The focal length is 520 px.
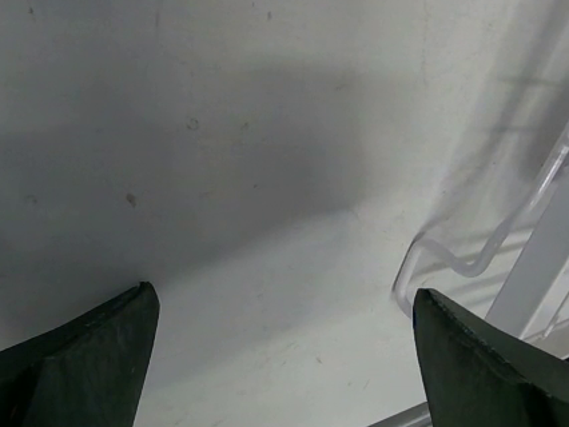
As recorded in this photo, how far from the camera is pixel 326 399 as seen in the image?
24.8 centimetres

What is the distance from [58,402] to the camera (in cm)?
9.3

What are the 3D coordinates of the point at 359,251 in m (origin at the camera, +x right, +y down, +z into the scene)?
(0.028, 0.014, 0.195)

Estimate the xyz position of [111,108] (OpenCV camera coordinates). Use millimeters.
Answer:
(-38, -23, 116)

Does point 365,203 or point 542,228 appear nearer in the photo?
point 542,228

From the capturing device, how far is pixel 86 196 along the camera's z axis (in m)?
0.124

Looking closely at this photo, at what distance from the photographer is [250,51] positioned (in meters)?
0.126

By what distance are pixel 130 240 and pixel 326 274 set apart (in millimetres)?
79

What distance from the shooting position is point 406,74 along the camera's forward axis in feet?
0.516

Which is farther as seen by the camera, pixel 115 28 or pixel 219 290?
pixel 219 290

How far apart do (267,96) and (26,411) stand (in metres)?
0.089

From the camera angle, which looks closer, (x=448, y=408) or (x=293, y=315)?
(x=448, y=408)

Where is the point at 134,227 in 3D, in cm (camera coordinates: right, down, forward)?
(-3.9, 0.4, 13.6)

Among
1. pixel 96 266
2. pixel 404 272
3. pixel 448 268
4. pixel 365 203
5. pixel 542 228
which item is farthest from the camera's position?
pixel 448 268

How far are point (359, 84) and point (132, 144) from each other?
0.066 meters

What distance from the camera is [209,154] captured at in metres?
0.136

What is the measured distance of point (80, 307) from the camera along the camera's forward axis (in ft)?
0.464

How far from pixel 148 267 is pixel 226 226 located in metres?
0.025

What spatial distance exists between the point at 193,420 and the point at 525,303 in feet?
0.422

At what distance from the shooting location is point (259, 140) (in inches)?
5.60

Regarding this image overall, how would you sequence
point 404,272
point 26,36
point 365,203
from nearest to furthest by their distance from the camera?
point 26,36
point 365,203
point 404,272

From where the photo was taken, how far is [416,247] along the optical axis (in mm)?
213
